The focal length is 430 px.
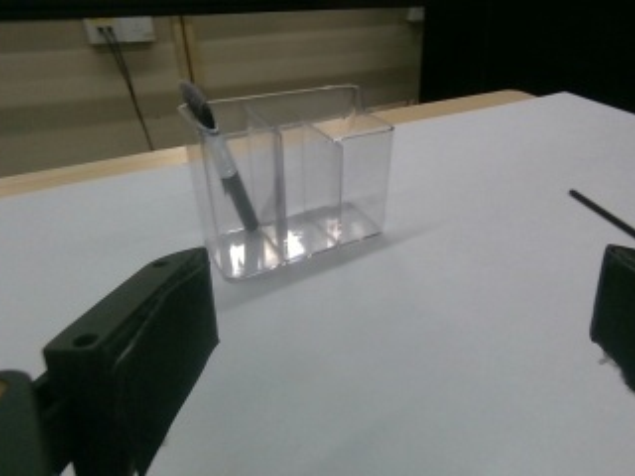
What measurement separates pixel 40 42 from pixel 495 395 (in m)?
1.429

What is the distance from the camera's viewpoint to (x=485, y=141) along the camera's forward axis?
491 mm

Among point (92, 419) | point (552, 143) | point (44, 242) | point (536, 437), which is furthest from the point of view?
point (552, 143)

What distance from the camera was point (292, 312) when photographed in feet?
0.874

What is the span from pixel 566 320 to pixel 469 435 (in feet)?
0.365

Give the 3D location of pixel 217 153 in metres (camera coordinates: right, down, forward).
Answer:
(-0.053, -0.046, 0.237)

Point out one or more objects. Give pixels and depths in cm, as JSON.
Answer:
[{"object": "makeup brush", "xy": [217, 157], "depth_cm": 23.9}]

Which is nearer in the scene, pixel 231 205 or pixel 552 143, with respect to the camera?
pixel 231 205

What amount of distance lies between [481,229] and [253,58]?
1.392 m

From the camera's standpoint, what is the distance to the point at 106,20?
4.077ft

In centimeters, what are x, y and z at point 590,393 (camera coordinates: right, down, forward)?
(14.3, 8.2, 21.2)

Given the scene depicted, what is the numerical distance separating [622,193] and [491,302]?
233mm

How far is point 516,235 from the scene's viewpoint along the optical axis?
13.08 inches

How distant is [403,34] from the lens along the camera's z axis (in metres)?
1.789

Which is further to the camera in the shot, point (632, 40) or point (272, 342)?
point (632, 40)

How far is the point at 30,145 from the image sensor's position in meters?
1.310

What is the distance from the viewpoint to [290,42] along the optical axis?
5.148 ft

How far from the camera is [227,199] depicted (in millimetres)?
256
